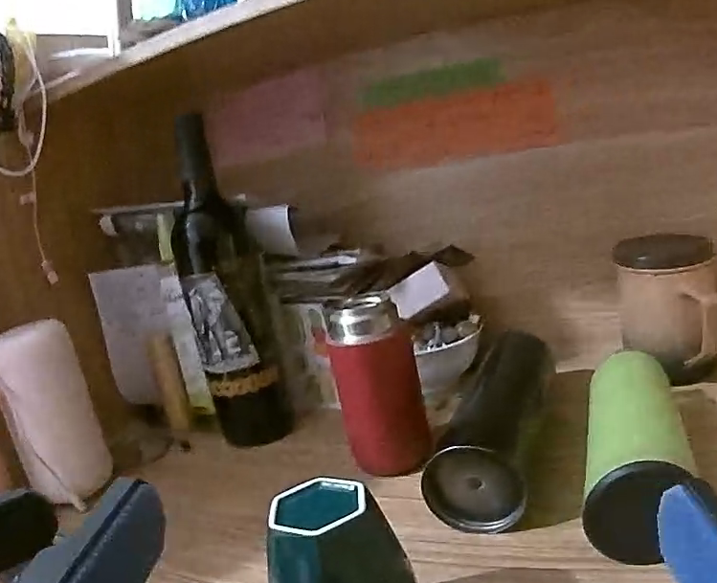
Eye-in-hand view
Q1. Identify the one closer to the camera: the dark wine bottle at [229, 307] or the point at [372, 116]. Tell me briefly.
A1. The dark wine bottle at [229, 307] is nearer the lens.

Q2. The green cylindrical flask at [631, 441] closer than 100 mm to the lens?
A2. no

Q3. which one closer to camera, the point at [119, 284] or the black cylindrical flask at [497, 427]? Tell me briefly.
A3. The nearer one is the black cylindrical flask at [497, 427].

